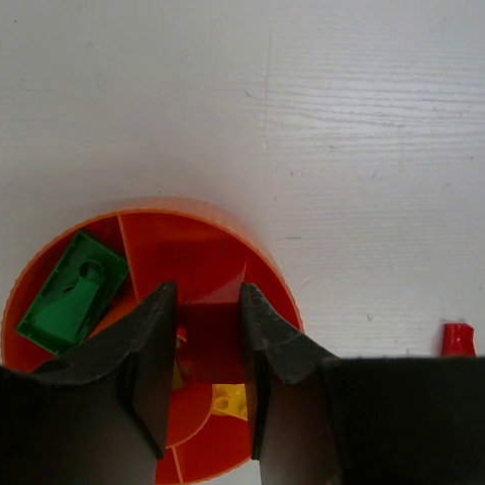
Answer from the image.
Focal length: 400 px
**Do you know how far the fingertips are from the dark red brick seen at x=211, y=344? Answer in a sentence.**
The dark red brick seen at x=211, y=344 lies roughly 2.4 centimetres from the fingertips.

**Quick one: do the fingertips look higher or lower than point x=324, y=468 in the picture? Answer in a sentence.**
In the picture, the fingertips appear higher than point x=324, y=468.

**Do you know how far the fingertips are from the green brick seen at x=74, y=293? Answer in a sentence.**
The green brick seen at x=74, y=293 lies roughly 7.2 centimetres from the fingertips.

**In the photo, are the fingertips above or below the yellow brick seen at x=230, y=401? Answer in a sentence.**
In the photo, the fingertips are above the yellow brick seen at x=230, y=401.

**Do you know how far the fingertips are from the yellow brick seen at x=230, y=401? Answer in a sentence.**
The yellow brick seen at x=230, y=401 lies roughly 9.1 centimetres from the fingertips.

